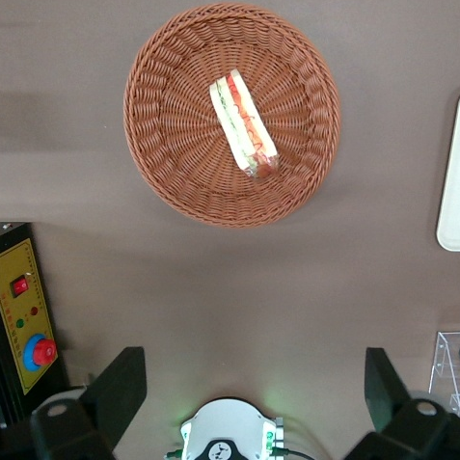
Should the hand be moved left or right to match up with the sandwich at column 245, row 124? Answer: left
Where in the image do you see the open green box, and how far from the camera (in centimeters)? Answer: I don't see an open green box.
